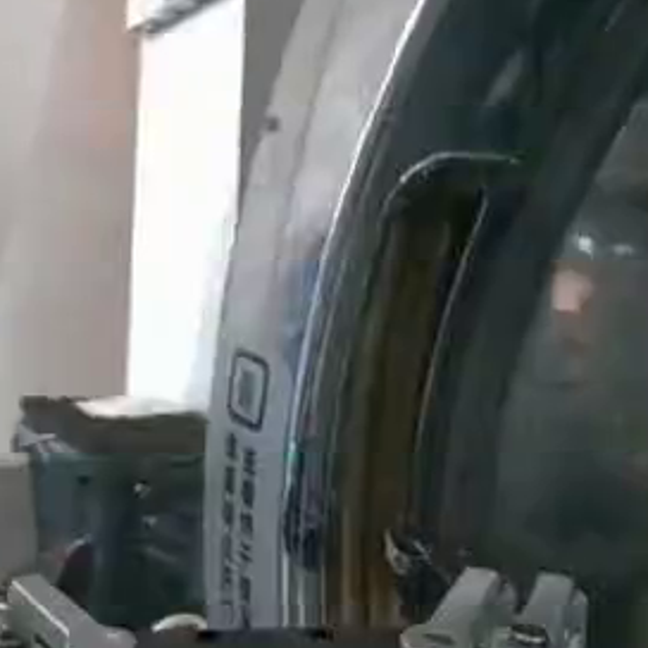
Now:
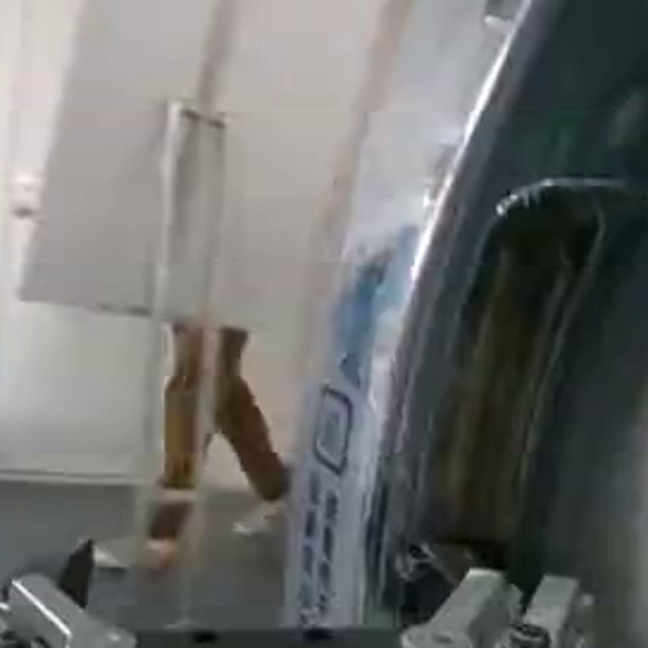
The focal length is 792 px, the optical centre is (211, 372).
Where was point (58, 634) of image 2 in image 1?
on the gripper
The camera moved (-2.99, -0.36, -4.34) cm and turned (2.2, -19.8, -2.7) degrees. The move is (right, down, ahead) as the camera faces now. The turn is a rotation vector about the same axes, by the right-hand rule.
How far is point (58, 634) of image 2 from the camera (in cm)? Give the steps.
In image 1: it moves with the camera, so can't triangulate
Depth ≈ 13.7 cm
